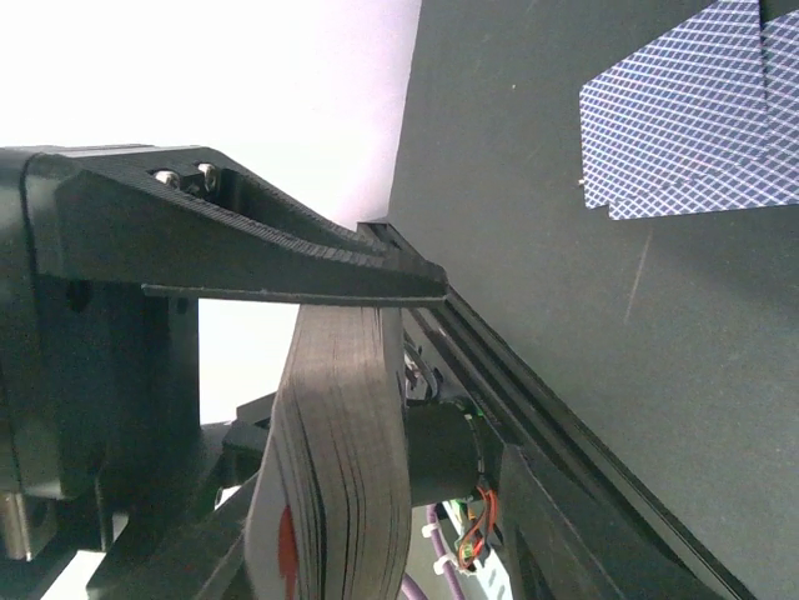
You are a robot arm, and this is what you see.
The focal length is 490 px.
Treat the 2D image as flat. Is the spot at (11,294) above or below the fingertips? above
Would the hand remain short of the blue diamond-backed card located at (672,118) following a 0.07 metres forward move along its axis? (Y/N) Y
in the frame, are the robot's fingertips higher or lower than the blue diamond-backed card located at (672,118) lower
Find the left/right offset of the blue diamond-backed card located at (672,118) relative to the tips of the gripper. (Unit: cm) right by 10.8
